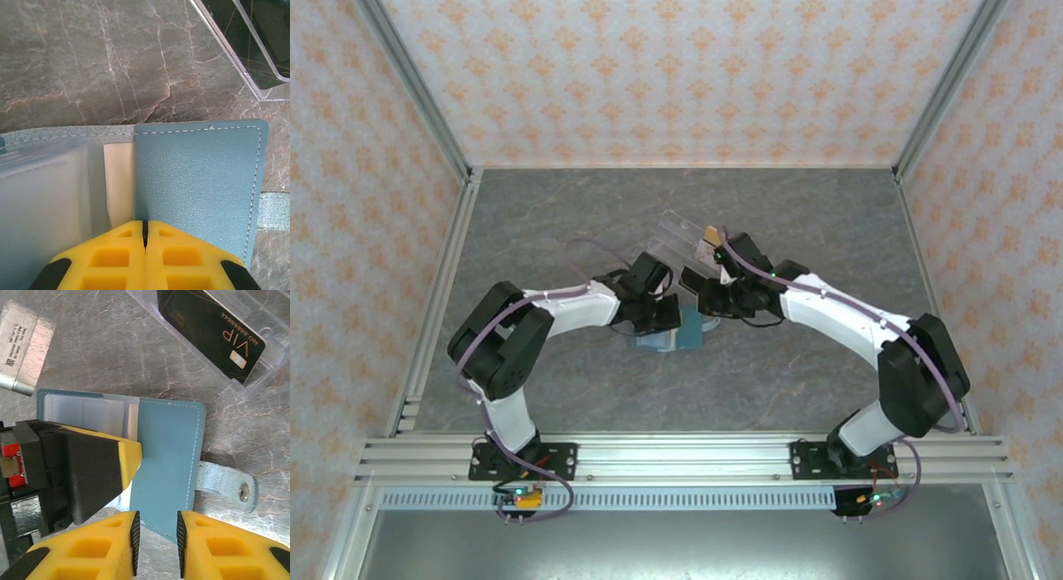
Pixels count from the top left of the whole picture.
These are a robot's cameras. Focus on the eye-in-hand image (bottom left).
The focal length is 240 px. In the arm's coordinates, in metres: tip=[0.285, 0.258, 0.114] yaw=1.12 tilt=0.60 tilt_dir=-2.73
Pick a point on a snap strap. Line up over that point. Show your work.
Snap strap: at (229, 485)
Spot straight below the gripper: (213, 473)
Offset right in the image ≈ 0.010 m
Offset up in the image ≈ -0.007 m
Image right, in the arm's axes = (cos(yaw), sin(yaw)) = (cos(1.12), sin(1.12)) = (0.436, 0.900)
Image up, in the arm's axes = (-sin(yaw), cos(yaw)) = (-0.900, 0.436)
Move = offset right · image right + offset up · image up = 0.010 · (0.436, 0.900) + (-0.007) · (-0.900, 0.436) = (0.011, 0.006) m
Target = tip + move = (0.285, 0.258) + (0.011, 0.006) = (0.296, 0.264) m
Distance to move = √(0.011² + 0.006²) = 0.013 m
Already lined up (within 0.02 m)? 0.013 < 0.02, so yes
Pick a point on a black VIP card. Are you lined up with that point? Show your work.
Black VIP card: at (210, 330)
Spot straight below the gripper: (213, 473)
Offset right in the image ≈ 0.001 m
Offset up in the image ≈ 0.092 m
Image right, in the arm's axes = (cos(yaw), sin(yaw)) = (cos(1.12), sin(1.12)) = (0.436, 0.900)
Image up, in the arm's axes = (-sin(yaw), cos(yaw)) = (-0.900, 0.436)
Move = offset right · image right + offset up · image up = 0.001 · (0.436, 0.900) + 0.092 · (-0.900, 0.436) = (-0.082, 0.041) m
Target = tip + move = (0.285, 0.258) + (-0.082, 0.041) = (0.203, 0.299) m
Distance to move = √((-0.082)² + 0.041²) = 0.092 m
Lined up (within 0.02 m)? 0.092 ≥ 0.02, so no
